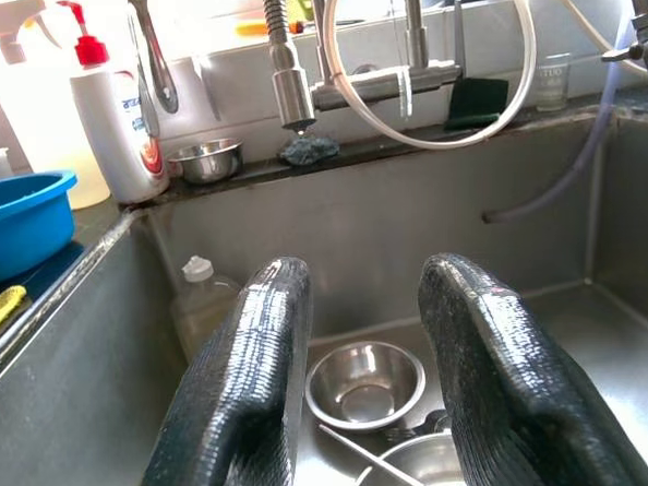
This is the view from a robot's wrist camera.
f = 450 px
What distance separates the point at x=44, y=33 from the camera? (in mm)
Roughly 439 mm

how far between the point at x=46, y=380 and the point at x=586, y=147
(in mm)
Roughly 561 mm

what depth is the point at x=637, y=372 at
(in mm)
Roughly 428 mm

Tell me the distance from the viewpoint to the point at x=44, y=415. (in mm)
Roughly 260 mm

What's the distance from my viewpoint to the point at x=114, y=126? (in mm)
Roughly 433 mm

